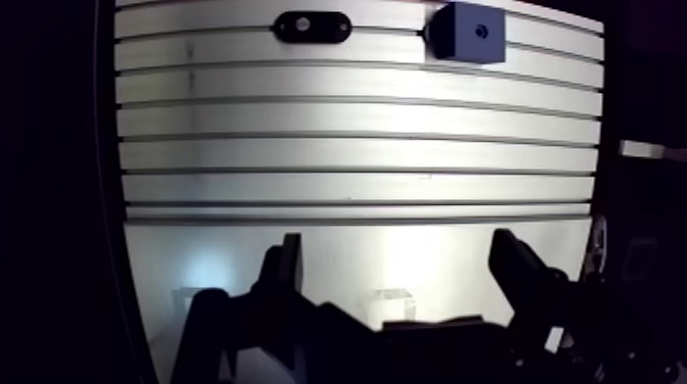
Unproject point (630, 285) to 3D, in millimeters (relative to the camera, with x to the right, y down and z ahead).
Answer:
(1852, 550, 1837)

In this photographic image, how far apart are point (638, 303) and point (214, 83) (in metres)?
2.698

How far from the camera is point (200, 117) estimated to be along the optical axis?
0.526 m

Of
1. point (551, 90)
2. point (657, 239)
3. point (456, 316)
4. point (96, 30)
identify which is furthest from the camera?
point (657, 239)

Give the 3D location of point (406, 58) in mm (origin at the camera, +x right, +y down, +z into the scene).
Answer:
(109, -193, 521)

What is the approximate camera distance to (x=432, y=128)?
54.9cm

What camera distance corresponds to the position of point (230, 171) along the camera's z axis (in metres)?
0.553

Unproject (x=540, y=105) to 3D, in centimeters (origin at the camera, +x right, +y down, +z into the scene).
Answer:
(33.7, -14.4, 54.8)

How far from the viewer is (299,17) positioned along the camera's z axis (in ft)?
1.599

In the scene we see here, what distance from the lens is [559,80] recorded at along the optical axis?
53.8cm

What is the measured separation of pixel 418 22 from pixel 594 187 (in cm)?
43.4

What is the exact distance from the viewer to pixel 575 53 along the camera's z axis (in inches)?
20.75

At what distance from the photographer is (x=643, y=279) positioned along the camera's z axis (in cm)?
183.9

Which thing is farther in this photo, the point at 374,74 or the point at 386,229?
the point at 386,229

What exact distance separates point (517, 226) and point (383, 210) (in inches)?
9.06

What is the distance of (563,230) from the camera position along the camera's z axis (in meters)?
0.596

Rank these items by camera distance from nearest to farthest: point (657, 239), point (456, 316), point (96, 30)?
point (96, 30), point (456, 316), point (657, 239)

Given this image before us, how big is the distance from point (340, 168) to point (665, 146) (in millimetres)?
2174

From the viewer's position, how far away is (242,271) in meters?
0.574

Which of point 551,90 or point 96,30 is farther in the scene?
point 551,90

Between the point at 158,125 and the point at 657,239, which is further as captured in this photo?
the point at 657,239

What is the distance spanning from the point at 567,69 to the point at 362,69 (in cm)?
34.8

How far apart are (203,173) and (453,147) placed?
14.46 inches
